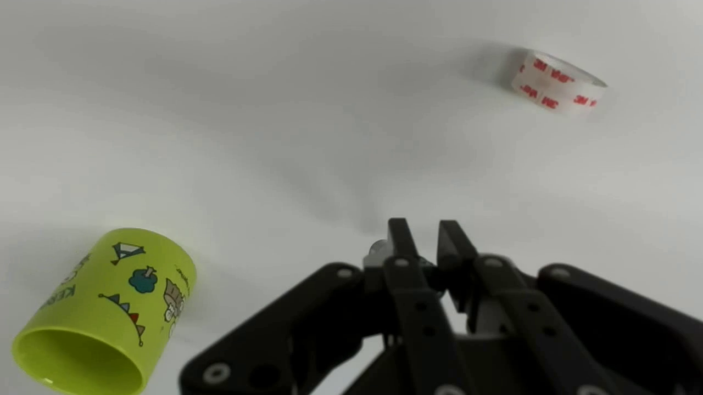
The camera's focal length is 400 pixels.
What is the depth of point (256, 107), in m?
0.258
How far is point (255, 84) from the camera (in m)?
0.248
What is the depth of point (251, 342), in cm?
9.2
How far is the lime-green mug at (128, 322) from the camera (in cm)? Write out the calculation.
Actual size ≈ 8.0 cm
Edges: (57, 287), (167, 342)
Apparent size = √((167 − 57)² + (342 − 287)²) = 123 px
Distance from the camera = focal length × actual size / apparent size = 400 × 8.0 / 123 = 26.0 cm
